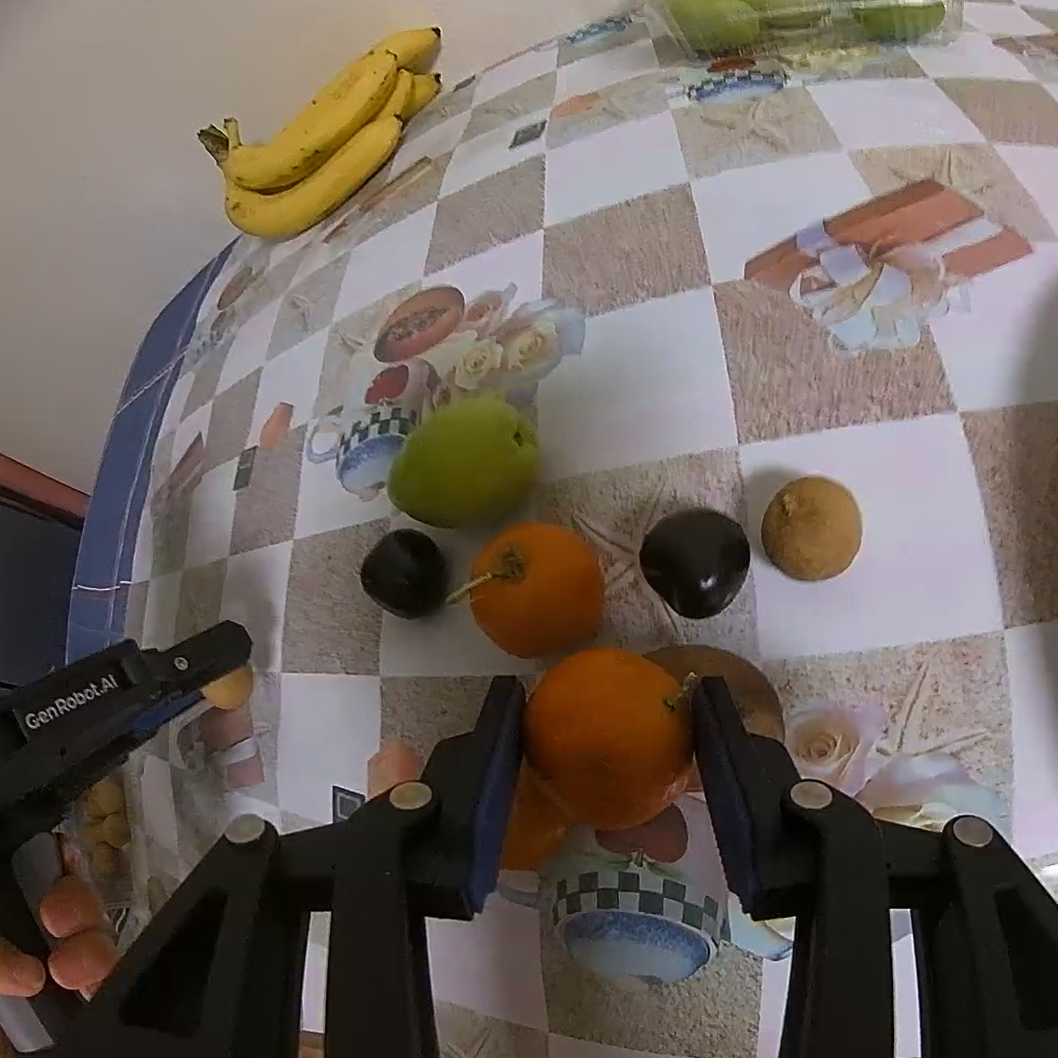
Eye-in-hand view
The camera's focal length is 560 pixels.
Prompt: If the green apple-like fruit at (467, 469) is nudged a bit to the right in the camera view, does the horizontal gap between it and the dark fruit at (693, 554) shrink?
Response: yes

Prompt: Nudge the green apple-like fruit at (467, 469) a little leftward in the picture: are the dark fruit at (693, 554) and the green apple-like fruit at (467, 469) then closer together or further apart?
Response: further apart

